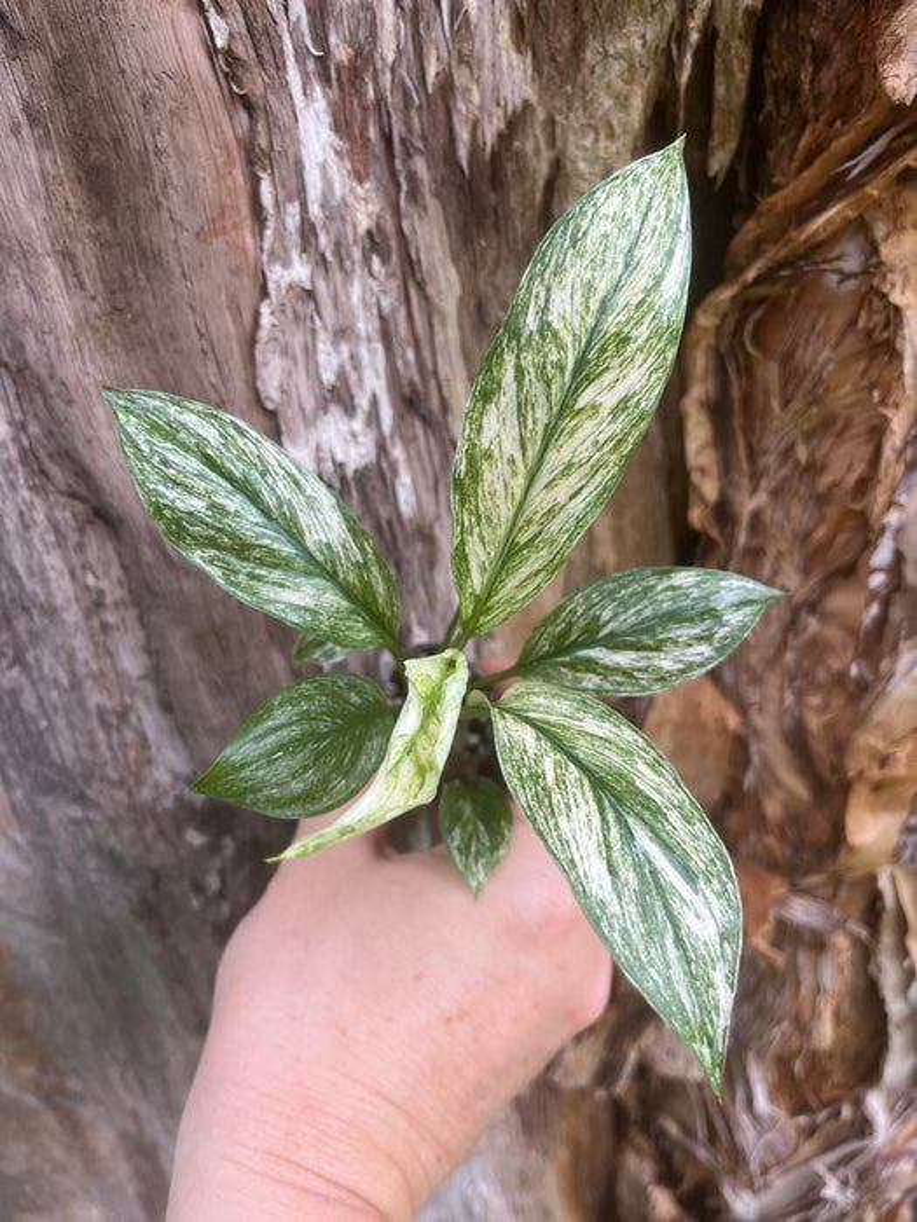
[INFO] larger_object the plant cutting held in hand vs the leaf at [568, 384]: plant cutting held in hand
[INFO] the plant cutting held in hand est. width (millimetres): 127
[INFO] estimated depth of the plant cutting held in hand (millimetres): 293
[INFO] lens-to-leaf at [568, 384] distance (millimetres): 264
